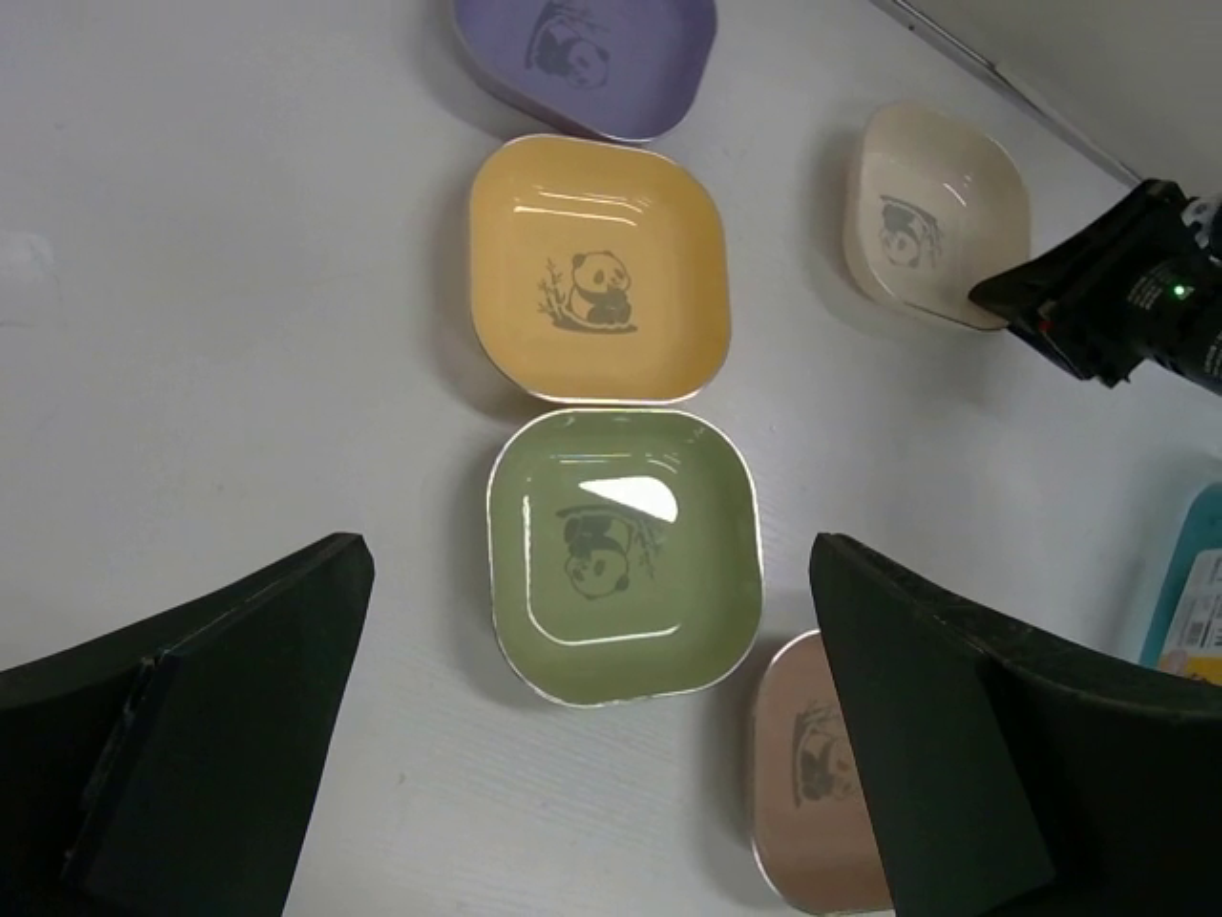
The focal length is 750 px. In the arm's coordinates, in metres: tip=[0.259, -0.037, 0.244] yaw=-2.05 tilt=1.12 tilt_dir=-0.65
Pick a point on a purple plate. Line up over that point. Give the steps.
Purple plate: at (600, 67)
Where the gripper would land: (445, 594)
Gap right in the picture ≈ 0.077 m
Gap up in the picture ≈ 0.306 m
Picture right, in the arm's axes = (cos(yaw), sin(yaw)) = (cos(-2.05), sin(-2.05)) = (-0.461, -0.887)
Picture up, in the arm's axes = (-sin(yaw), cos(yaw)) = (0.887, -0.461)
Move = gap right * picture right + gap up * picture up = 0.077 * (-0.461, -0.887) + 0.306 * (0.887, -0.461) = (0.236, -0.209) m
Target = tip + move = (0.259, -0.037) + (0.236, -0.209) = (0.495, -0.246) m
Distance to move = sqrt(0.236^2 + (-0.209)^2) = 0.315 m
Already lined up (within 0.02 m)? 0.315 >= 0.02, so no
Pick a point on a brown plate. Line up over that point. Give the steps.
Brown plate: at (816, 851)
Where the gripper would land: (445, 594)
Gap right in the picture ≈ 0.206 m
Gap up in the picture ≈ -0.139 m
Picture right, in the arm's axes = (cos(yaw), sin(yaw)) = (cos(-2.05), sin(-2.05)) = (-0.461, -0.887)
Picture up, in the arm's axes = (-sin(yaw), cos(yaw)) = (0.887, -0.461)
Move = gap right * picture right + gap up * picture up = 0.206 * (-0.461, -0.887) + (-0.139) * (0.887, -0.461) = (-0.218, -0.119) m
Target = tip + move = (0.259, -0.037) + (-0.218, -0.119) = (0.041, -0.156) m
Distance to move = sqrt((-0.218)^2 + (-0.119)^2) = 0.248 m
Already lined up (within 0.02 m)? 0.248 >= 0.02, so no
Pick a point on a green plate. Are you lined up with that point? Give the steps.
Green plate: at (621, 511)
Where the gripper would land: (445, 594)
Gap right in the picture ≈ 0.091 m
Gap up in the picture ≈ 0.044 m
Picture right, in the arm's axes = (cos(yaw), sin(yaw)) = (cos(-2.05), sin(-2.05)) = (-0.461, -0.887)
Picture up, in the arm's axes = (-sin(yaw), cos(yaw)) = (0.887, -0.461)
Move = gap right * picture right + gap up * picture up = 0.091 * (-0.461, -0.887) + 0.044 * (0.887, -0.461) = (-0.003, -0.101) m
Target = tip + move = (0.259, -0.037) + (-0.003, -0.101) = (0.256, -0.138) m
Distance to move = sqrt((-0.003)^2 + (-0.101)^2) = 0.101 m
Lined up (within 0.02 m)? 0.101 >= 0.02, so no
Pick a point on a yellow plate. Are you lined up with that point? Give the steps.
Yellow plate: at (600, 291)
Where the gripper would land: (445, 594)
Gap right in the picture ≈ 0.078 m
Gap up in the picture ≈ 0.167 m
Picture right, in the arm's axes = (cos(yaw), sin(yaw)) = (cos(-2.05), sin(-2.05)) = (-0.461, -0.887)
Picture up, in the arm's axes = (-sin(yaw), cos(yaw)) = (0.887, -0.461)
Move = gap right * picture right + gap up * picture up = 0.078 * (-0.461, -0.887) + 0.167 * (0.887, -0.461) = (0.112, -0.146) m
Target = tip + move = (0.259, -0.037) + (0.112, -0.146) = (0.371, -0.183) m
Distance to move = sqrt(0.112^2 + (-0.146)^2) = 0.184 m
Lined up (within 0.02 m)? 0.184 >= 0.02, so no
